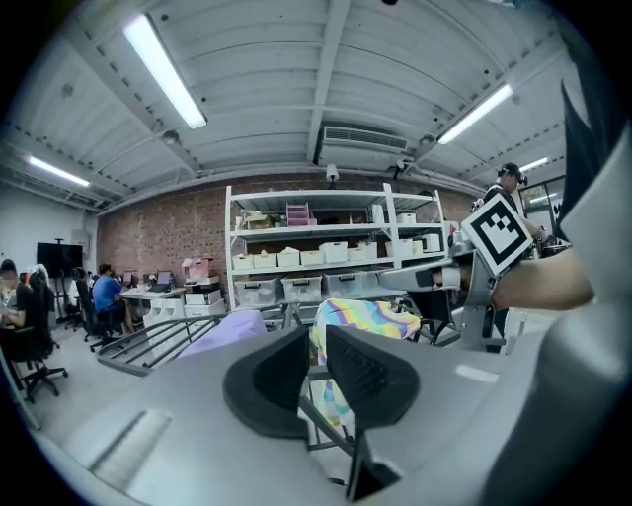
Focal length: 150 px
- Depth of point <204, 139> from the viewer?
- Depth: 1.54 metres.
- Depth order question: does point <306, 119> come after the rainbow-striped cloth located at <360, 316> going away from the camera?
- yes
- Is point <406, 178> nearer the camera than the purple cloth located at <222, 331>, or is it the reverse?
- The nearer one is the purple cloth located at <222, 331>.
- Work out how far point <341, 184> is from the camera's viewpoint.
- 2.38 metres or so.
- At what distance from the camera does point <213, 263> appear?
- Roughly 2.05 metres from the viewpoint.
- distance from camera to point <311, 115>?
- 1.49 metres, roughly.
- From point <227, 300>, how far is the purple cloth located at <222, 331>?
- Straight line: 2.07 metres.
